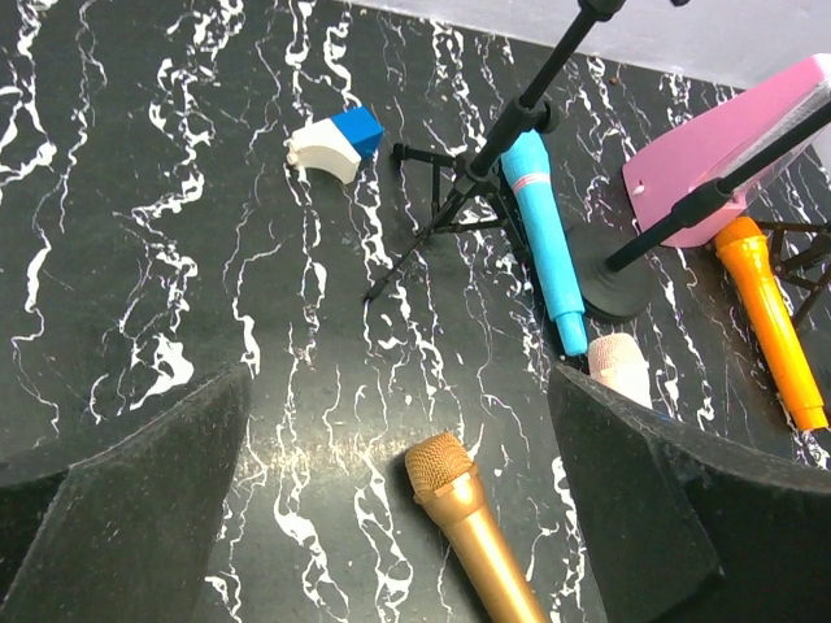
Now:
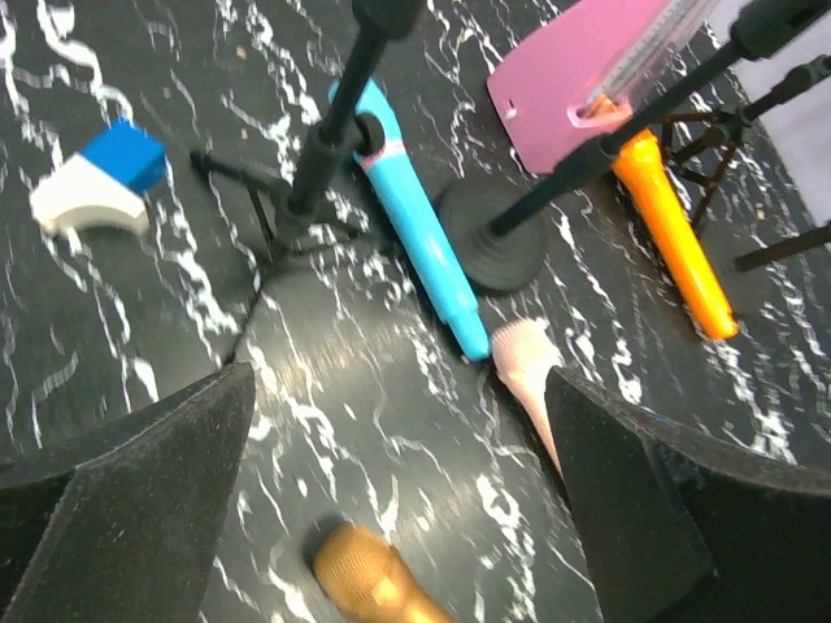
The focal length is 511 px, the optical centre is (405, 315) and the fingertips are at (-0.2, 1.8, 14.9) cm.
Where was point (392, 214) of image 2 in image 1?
[528, 223]
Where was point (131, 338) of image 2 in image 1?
[319, 245]
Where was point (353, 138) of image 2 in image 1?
[540, 110]
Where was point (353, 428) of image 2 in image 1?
[459, 372]
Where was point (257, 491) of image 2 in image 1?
[373, 384]
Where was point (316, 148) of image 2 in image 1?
[515, 107]
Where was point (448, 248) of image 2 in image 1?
[568, 259]
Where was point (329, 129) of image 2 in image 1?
[525, 96]
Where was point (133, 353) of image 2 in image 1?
[316, 255]
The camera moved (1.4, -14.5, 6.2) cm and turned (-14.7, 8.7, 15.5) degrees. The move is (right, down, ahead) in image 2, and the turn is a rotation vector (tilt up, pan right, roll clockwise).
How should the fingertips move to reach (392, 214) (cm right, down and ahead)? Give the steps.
In image 1: (528, 223)
Lens distortion: small
Without the rotation = (528, 223) rotated by (14.7, -8.7, -15.5) degrees = (407, 61)
Disparity in y = 61 − 214 = -153 px
Pixels from centre = 61 − 315 = -254 px
Depth = (focal length × move down − pixels from centre × move ahead) / disparity = (511 × (-14.5) − (-254) × 6.2) / (-153) = (-7409.5 − (-1574.8)) / (-153) = -5834.7 / (-153) = 38.1 cm
Right of the camera = (x − centre x) × depth / focal length = (392 − 405) × 38.1 / 511 = -1.0 cm
Down from the camera = (y − centre y) × depth / focal length = (214 − 315) × 38.1 / 511 = -7.5 cm
From the fingertips = (right, down, depth) − fingertips = (-1.0, -7.5, 38.1) − (-0.2, 1.8, 14.9) = (-0.8, -9.3, 23.2) cm
Between the fingers? no
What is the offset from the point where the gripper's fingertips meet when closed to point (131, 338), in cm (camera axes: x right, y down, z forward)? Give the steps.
In image 1: (319, 245)
Lens distortion: small
Without the rotation = (319, 245) rotated by (14.7, -8.7, -15.5) degrees = (192, 139)
Disparity in y = 139 − 338 = -199 px
Pixels from centre = 139 − 315 = -176 px
Depth = (focal length × move down − pixels from centre × move ahead) / disparity = (511 × (-14.5) − (-176) × 6.2) / (-199) = (-7409.5 − (-1091.2)) / (-199) = -6318.3 / (-199) = 31.8 cm
Right of the camera ≈ -17.3 cm
Down from the camera ≈ 1.4 cm
From the fingertips = (right, down, depth) − fingertips = (-17.3, 1.4, 31.8) − (-0.2, 1.8, 14.9) = (-17.1, -0.4, 16.9) cm
Between the fingers? no
